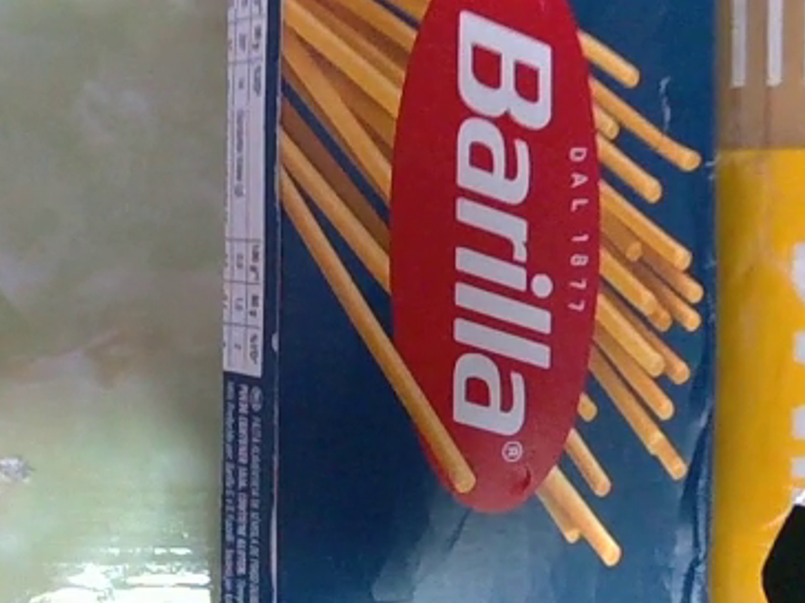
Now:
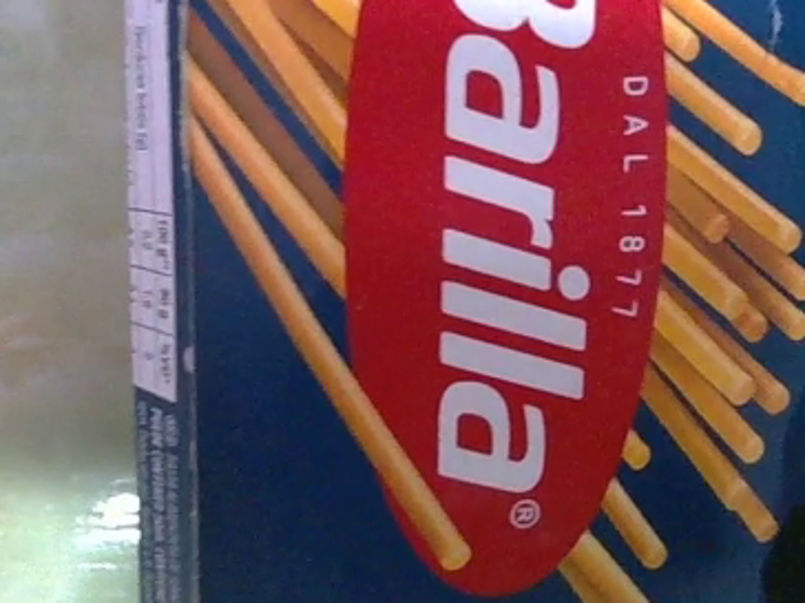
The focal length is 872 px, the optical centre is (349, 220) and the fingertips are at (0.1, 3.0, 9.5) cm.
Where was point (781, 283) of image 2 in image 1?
[679, 291]
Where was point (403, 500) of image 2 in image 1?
[430, 440]
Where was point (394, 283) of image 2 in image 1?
[423, 284]
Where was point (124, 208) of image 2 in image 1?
[221, 240]
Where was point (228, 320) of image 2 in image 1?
[305, 311]
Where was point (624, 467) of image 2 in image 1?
[579, 419]
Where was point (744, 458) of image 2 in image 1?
[660, 415]
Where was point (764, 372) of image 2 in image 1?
[670, 353]
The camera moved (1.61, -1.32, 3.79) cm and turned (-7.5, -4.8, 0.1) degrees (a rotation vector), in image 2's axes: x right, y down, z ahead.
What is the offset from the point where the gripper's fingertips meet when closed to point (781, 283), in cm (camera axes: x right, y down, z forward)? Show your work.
Same point in image 1: (679, 291)
Lens distortion: small
Corrected for the turn = (679, 291) rotated by (7.5, 4.8, -0.1) degrees = (765, 176)
Shift in y = 176 - 283 = -107 px
Pixels from centre = 176 - 220 = -44 px
Depth = (focal length * move down - pixels from centre * move ahead) / shift = (872 * (-1.32) - (-44) * 3.79) / (-107) = (-1151.04 - (-166.76)) / (-107) = -984.28 / (-107) = 9.2 cm
Right of the camera = (x - centre x) * depth / focal length = (781 - 349) * 9.2 / 872 = 4.6 cm
Down from the camera = (y - centre y) * depth / focal length = (283 - 220) * 9.2 / 872 = 0.7 cm
From the fingertips = (right, down, depth) - fingertips = (4.6, 0.7, 9.2) - (0.1, 3.0, 9.5) = (4.5, -2.3, -0.3) cm
Would closing now pinch that exact spot? no
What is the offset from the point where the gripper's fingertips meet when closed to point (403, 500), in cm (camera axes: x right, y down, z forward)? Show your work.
Same point in image 1: (430, 440)
Lens distortion: small
Corrected for the turn = (430, 440) rotated by (7.5, 4.8, -0.1) degrees = (502, 323)
Shift in y = 323 - 500 = -177 px
Pixels from centre = 323 - 220 = 103 px
Depth = (focal length * move down - pixels from centre * move ahead) / shift = (872 * (-1.32) - 103 * 3.79) / (-177) = (-1151.04 - 390.37) / (-177) = -1541.41 / (-177) = 8.7 cm
Right of the camera = (x - centre x) * depth / focal length = (403 - 349) * 8.7 / 872 = 0.5 cm
Down from the camera = (y - centre y) * depth / focal length = (500 - 220) * 8.7 / 872 = 2.8 cm
From the fingertips = (right, down, depth) - fingertips = (0.5, 2.8, 8.7) - (0.1, 3.0, 9.5) = (0.4, -0.2, -0.8) cm
Would closing now pinch that exact spot? yes
